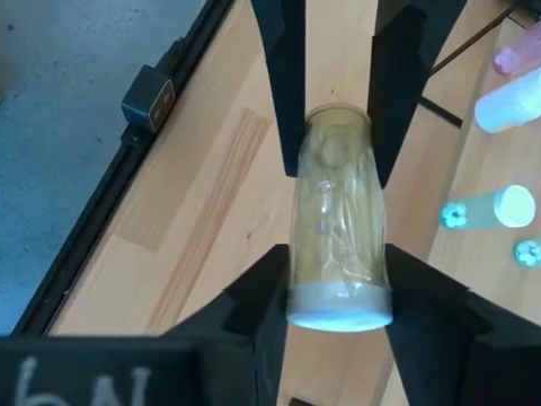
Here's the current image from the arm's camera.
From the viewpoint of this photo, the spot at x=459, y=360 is 5.9 cm away.
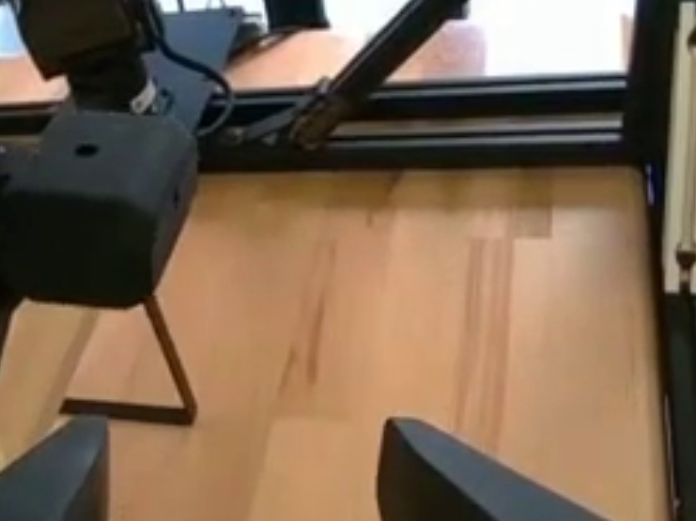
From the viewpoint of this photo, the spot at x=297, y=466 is 47.7 cm away.
